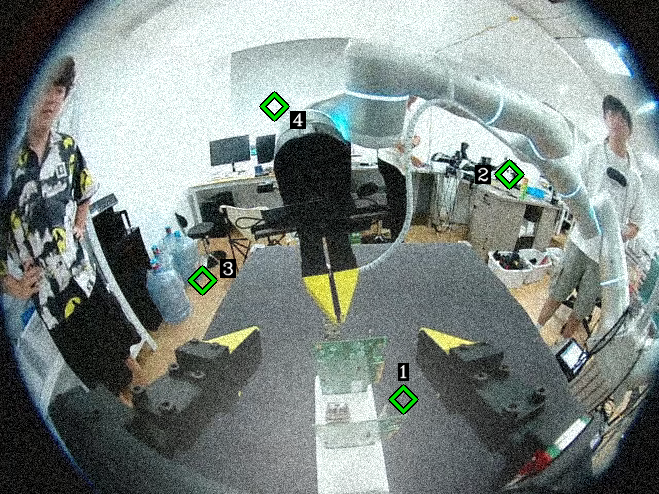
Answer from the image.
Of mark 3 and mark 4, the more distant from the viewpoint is mark 4.
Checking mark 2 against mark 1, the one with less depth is mark 1.
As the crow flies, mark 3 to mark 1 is 6.5 ft.
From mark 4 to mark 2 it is 10.5 ft.
